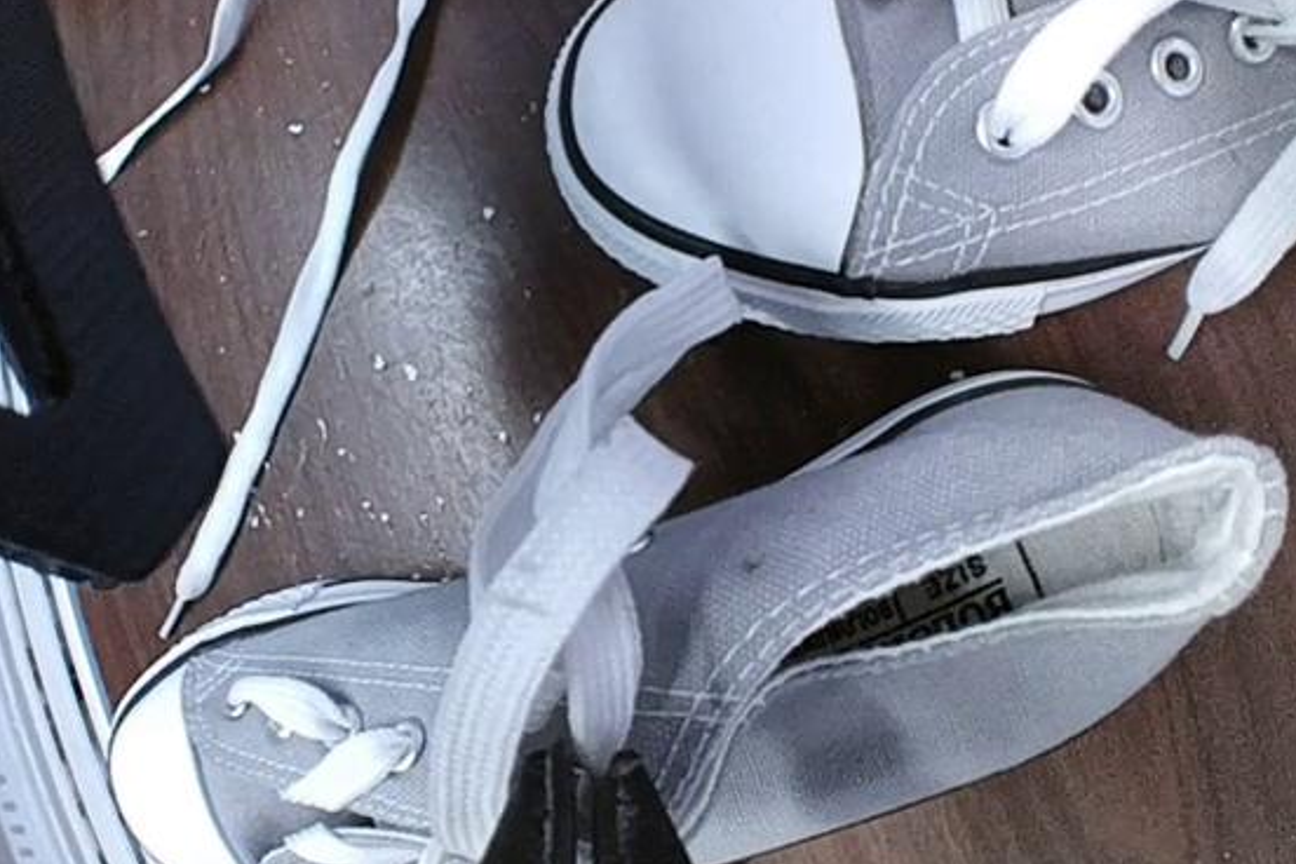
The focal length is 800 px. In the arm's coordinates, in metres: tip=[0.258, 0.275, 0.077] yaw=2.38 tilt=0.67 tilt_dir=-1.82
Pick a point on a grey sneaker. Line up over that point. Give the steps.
Grey sneaker: pixel (320, 719)
Going straight down, the gripper lands at: (583, 783)
Gap right in the image ≈ -0.055 m
Gap up in the image ≈ -0.003 m
Image right, in the arm's axes = (cos(yaw), sin(yaw)) = (cos(2.38), sin(2.38)) = (-0.724, 0.690)
Image up, in the arm's axes = (-sin(yaw), cos(yaw)) = (-0.690, -0.724)
Move = gap right × image right + gap up × image up = -0.055 × (-0.724, 0.690) + (-0.003) × (-0.690, -0.724) = (0.042, -0.036) m
Target = tip + move = (0.258, 0.275) + (0.042, -0.036) = (0.300, 0.239) m
Distance to move = √(0.042² + (-0.036)²) = 0.055 m
Already lined up (within 0.02 m)? 0.055 ≥ 0.02, so no
